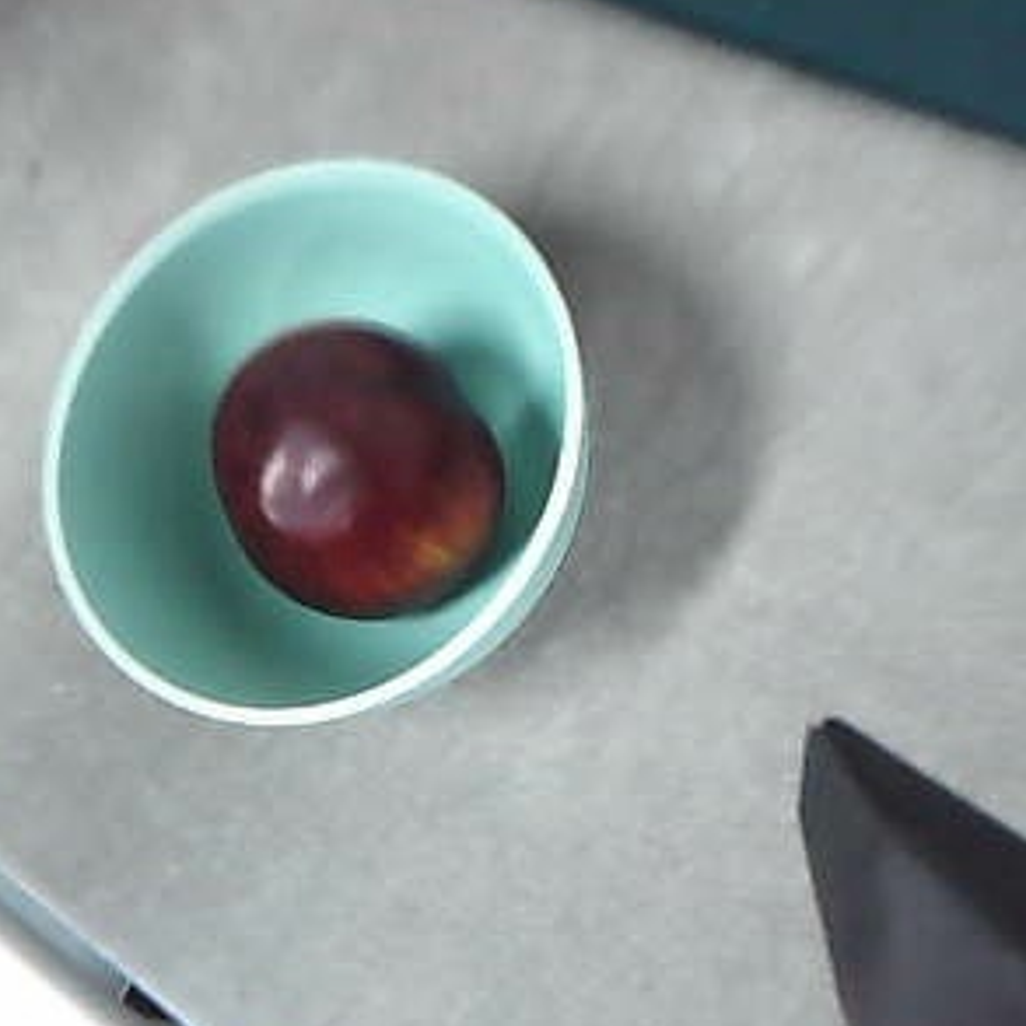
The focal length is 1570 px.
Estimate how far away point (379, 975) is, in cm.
33.1
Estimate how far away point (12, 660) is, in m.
0.391
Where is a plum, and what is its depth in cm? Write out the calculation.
Position in the image: (351, 467)
Endpoints: (288, 333), (425, 608)
Apparent size = √((425 − 288)² + (608 − 333)²) = 307 px
Real size ≈ 6.4 cm
Depth = focal length × real size / apparent size = 1570 × 6.4 / 307 = 32.7 cm
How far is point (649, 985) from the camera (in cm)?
31.0
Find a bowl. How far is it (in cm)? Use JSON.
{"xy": [155, 579], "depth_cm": 35.1}
